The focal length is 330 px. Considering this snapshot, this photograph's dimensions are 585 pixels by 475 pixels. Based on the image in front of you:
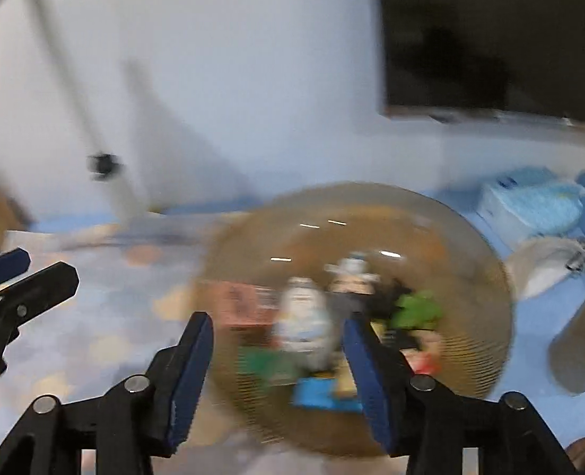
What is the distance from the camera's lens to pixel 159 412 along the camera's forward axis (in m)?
0.064

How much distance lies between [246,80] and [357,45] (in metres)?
0.139

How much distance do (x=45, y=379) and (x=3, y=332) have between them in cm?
29.5

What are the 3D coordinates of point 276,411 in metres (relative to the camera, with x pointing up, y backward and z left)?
(-0.129, -0.217, 0.011)

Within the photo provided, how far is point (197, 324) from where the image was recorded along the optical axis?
104 mm

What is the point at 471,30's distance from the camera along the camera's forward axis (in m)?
0.211

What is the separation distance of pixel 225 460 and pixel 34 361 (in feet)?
0.936

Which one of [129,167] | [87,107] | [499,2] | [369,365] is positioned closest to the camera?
[369,365]

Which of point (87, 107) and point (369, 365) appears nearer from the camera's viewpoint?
point (369, 365)

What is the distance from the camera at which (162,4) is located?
0.292 meters

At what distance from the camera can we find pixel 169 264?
1.263 ft

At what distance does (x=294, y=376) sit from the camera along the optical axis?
0.243 m

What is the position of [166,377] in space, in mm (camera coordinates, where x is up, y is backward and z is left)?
(-37, -76, 33)

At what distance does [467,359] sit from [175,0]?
18.61 inches

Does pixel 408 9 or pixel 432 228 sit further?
pixel 432 228

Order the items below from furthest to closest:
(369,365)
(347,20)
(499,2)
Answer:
(347,20) → (499,2) → (369,365)

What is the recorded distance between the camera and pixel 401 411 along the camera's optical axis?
0.068 m

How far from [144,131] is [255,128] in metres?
0.162

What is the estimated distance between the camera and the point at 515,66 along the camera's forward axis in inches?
8.77

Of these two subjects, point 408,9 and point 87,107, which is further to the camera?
point 87,107

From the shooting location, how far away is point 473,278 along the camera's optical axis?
27.2 centimetres

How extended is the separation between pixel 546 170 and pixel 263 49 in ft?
1.433

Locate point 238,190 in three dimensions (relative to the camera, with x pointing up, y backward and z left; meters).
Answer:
(0.069, -0.469, 0.079)
